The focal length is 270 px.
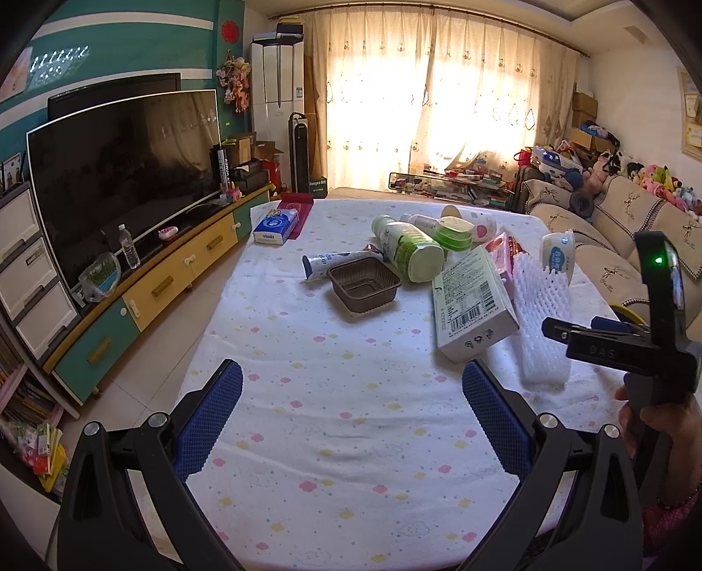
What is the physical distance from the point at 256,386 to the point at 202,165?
2022 mm

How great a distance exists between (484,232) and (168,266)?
149.5 centimetres

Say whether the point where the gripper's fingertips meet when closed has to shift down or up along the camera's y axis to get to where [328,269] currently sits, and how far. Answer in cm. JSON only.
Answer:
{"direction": "up", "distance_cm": 6.0}

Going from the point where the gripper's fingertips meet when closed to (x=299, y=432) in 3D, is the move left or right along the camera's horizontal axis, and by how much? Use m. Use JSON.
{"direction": "left", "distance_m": 0.039}

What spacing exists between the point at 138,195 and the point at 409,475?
70.16 inches

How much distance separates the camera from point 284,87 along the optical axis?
1995mm

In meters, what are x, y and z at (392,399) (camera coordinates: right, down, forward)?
(0.038, 0.094, 0.218)

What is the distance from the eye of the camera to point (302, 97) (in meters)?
2.128

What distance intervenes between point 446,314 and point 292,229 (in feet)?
1.025

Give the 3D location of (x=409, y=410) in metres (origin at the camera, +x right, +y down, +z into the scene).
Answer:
(0.051, 0.102, 0.207)

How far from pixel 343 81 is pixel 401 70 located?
627 millimetres

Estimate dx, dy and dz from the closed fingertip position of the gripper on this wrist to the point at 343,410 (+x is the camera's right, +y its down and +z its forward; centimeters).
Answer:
(-0.4, 6.5, 7.9)

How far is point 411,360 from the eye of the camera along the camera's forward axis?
250 mm

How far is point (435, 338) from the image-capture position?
27.1cm

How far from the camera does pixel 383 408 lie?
211 mm

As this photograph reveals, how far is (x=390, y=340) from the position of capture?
0.888 feet

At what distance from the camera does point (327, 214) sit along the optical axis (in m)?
0.500

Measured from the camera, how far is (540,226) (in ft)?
1.609

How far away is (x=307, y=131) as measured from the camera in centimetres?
221.3

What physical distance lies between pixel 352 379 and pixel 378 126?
2919mm

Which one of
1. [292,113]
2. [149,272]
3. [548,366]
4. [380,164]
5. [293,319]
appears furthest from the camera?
[380,164]

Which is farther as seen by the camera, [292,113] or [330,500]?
[292,113]

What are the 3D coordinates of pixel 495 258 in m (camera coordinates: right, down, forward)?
(0.199, -0.043, 0.325)

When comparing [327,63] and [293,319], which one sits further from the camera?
[327,63]

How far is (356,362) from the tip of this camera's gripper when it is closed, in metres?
0.125

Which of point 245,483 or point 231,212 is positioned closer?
point 245,483

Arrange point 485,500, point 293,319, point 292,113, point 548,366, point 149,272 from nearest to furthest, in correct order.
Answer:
1. point 485,500
2. point 548,366
3. point 293,319
4. point 149,272
5. point 292,113
